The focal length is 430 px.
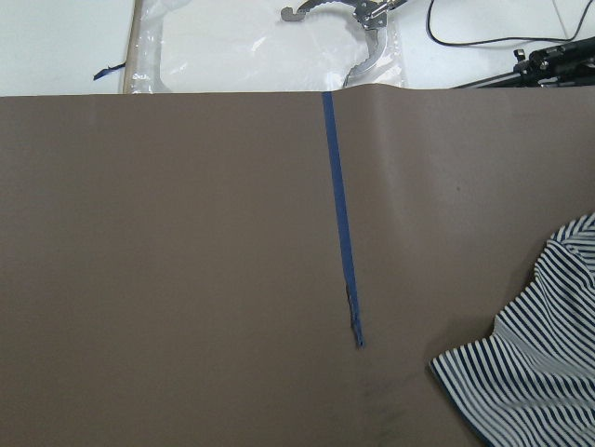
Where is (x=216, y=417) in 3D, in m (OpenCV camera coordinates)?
(-0.064, 0.150, 0.339)

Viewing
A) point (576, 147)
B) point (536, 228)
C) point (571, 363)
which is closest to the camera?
point (571, 363)

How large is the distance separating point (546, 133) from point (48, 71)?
590 mm

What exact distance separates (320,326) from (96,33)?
482 mm

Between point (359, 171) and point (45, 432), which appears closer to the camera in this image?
point (45, 432)

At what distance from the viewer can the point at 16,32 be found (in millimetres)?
554

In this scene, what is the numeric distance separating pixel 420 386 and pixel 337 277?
114 mm

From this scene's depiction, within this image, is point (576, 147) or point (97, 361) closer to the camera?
point (97, 361)

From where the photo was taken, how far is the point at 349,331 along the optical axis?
1.218 ft

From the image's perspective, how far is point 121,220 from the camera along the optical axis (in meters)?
0.386

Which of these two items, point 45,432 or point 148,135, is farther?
point 148,135

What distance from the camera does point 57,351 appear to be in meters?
0.345

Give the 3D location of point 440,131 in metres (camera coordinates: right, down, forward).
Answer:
(0.148, -0.098, 0.449)

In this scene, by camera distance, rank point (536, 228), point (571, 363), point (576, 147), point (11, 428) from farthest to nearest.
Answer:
point (576, 147) → point (536, 228) → point (571, 363) → point (11, 428)

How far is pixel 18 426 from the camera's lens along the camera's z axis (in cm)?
32.4

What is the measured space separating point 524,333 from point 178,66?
49.5 centimetres

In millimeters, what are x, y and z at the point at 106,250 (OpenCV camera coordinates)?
(-166, 22, 375)

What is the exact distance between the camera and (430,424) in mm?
353

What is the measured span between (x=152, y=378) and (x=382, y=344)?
0.192 m

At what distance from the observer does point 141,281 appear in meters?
0.369

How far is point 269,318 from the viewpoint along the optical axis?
1.210 ft

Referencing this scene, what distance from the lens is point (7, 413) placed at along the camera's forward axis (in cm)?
32.6

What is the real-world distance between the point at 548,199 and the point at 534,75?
0.720 ft
